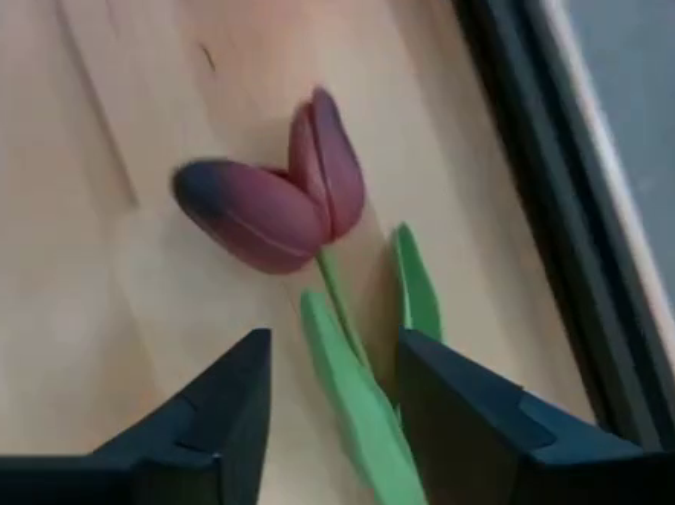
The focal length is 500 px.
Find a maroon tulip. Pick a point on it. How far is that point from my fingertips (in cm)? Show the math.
Where the fingertips would meet: pixel (346, 353), depth ~ 10.9 cm
Maroon tulip: pixel (272, 212), depth ~ 13.8 cm
Ahead = object depth - fingertip depth = 13.8 - 10.9 = 2.9 cm
Right of the fingertips ~ -1.8 cm
Down from the fingertips ~ -3.4 cm
Total distance = sqrt(ahead**2 + right**2 + down**2) = sqrt(2.9**2 + (-1.8)**2 + (-3.4)**2) = 4.8 cm
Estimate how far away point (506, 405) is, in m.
0.071
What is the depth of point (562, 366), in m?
0.182
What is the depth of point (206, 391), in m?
0.074
